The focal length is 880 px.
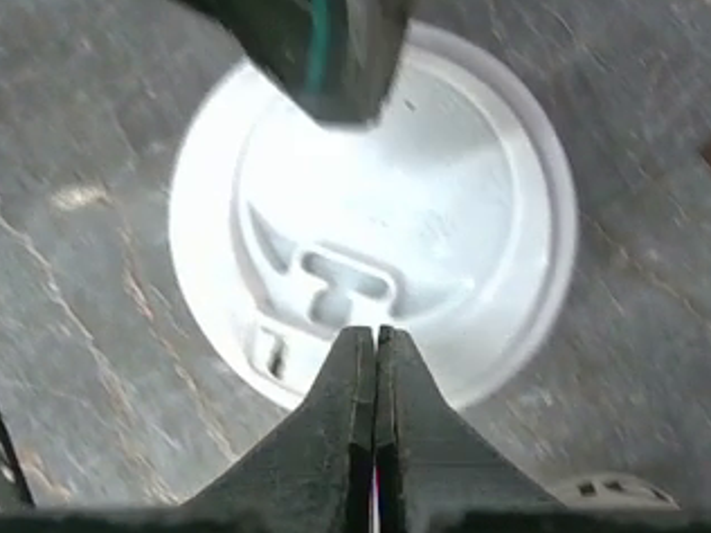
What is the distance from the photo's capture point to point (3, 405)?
31.7 centimetres

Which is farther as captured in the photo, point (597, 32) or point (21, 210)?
point (21, 210)

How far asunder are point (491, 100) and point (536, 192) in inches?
0.83

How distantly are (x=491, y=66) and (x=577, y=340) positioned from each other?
0.419 ft

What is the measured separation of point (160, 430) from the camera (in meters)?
0.309

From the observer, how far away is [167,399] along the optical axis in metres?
0.307

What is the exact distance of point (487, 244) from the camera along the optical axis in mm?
178

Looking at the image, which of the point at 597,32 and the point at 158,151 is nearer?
the point at 597,32

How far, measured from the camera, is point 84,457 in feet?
1.030

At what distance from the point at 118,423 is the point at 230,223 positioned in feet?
0.498

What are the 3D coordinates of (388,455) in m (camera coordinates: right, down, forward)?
(0.004, 0.020, 0.094)

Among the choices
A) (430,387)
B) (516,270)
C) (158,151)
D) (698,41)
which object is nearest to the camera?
(430,387)

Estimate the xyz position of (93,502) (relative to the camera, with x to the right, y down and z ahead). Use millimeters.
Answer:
(-92, 83, 315)

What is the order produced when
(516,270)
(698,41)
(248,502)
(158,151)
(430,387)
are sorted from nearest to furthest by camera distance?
1. (248,502)
2. (430,387)
3. (516,270)
4. (698,41)
5. (158,151)

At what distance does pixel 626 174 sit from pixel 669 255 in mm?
29

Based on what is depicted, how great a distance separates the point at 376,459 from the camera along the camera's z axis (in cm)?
9.5

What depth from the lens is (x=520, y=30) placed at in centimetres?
27.8

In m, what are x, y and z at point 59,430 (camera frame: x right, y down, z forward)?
(-0.103, 0.057, 0.315)

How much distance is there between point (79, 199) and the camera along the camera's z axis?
0.306 meters

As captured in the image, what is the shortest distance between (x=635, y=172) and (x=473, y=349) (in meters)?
0.125

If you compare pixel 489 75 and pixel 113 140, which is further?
pixel 113 140

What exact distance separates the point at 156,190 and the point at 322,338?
0.139 meters

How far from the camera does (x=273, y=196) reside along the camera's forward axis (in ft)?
0.605
